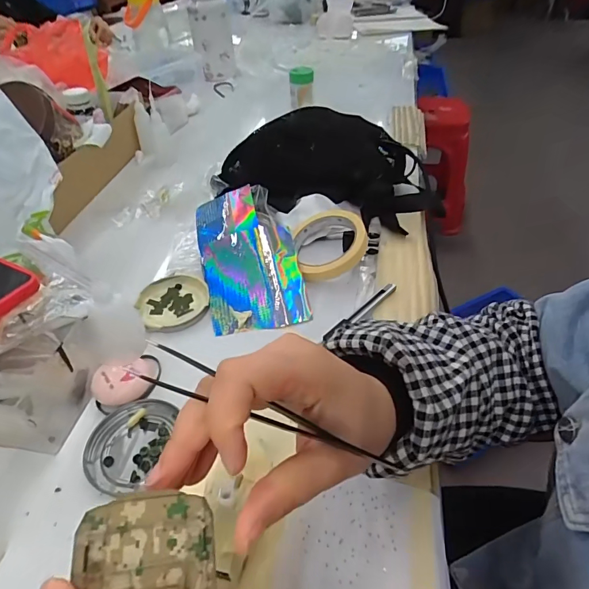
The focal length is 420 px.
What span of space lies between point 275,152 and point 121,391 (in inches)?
17.14

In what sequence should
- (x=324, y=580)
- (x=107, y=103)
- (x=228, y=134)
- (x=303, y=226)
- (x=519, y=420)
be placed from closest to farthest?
(x=324, y=580), (x=519, y=420), (x=303, y=226), (x=107, y=103), (x=228, y=134)

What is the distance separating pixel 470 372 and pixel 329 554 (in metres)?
0.152

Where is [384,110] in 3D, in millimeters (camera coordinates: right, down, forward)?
(251, -512, 1166)

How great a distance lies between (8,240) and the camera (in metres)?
0.463

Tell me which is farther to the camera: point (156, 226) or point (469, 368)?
point (156, 226)

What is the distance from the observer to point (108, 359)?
38.5 cm

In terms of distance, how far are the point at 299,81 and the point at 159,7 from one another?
693mm

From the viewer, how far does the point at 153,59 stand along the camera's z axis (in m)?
1.074

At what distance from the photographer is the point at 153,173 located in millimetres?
709

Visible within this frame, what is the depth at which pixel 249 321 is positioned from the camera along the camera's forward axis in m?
0.433

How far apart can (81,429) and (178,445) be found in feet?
0.715

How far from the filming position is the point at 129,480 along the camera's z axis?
0.317 m

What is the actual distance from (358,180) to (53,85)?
22.34 inches

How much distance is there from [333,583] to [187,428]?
0.555ft

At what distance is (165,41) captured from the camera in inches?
50.58

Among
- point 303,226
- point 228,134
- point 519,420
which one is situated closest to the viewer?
point 519,420

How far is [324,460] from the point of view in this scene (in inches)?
7.61

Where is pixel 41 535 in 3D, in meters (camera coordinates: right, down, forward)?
(-0.179, 0.170, 0.296)

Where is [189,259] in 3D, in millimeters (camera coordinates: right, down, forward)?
(-129, -43, 514)

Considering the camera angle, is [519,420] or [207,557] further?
[519,420]

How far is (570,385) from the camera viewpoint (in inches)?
11.64

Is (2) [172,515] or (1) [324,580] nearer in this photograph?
(2) [172,515]
